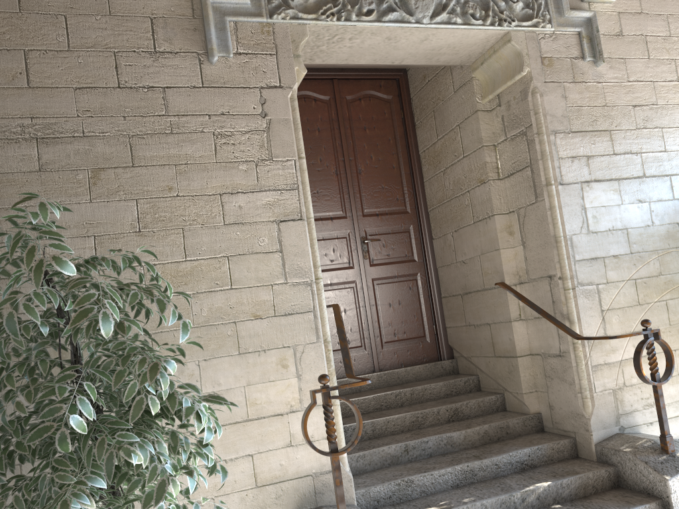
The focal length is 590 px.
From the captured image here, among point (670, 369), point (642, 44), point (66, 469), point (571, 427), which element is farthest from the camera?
point (642, 44)

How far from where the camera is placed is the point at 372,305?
392cm

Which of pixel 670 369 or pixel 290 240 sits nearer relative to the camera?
pixel 290 240

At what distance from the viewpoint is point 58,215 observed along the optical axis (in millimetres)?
1529

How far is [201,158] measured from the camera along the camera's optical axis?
247cm

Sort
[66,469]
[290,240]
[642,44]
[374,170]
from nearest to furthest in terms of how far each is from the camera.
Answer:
[66,469] < [290,240] < [642,44] < [374,170]

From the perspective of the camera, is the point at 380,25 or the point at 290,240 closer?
the point at 290,240

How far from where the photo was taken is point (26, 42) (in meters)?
2.31

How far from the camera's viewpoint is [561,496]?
270 cm

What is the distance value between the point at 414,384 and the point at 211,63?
225cm

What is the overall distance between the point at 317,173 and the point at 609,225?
1.81 m

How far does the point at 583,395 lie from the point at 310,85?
2.57 m

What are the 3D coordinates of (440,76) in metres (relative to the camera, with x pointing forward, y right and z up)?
(3.74, 0.64, 1.31)

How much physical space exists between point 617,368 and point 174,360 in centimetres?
227

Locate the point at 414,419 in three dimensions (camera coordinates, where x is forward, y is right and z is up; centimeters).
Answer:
(332, 42, -78)

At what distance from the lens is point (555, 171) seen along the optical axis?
119 inches

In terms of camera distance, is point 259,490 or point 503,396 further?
point 503,396

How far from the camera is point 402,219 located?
4.06m

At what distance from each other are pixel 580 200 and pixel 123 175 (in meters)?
2.24

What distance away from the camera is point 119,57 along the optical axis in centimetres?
241

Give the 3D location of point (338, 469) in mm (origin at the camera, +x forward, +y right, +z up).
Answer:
(2192, -4, -701)

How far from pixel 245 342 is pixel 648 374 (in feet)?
6.96

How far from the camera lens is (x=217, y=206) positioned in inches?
97.3
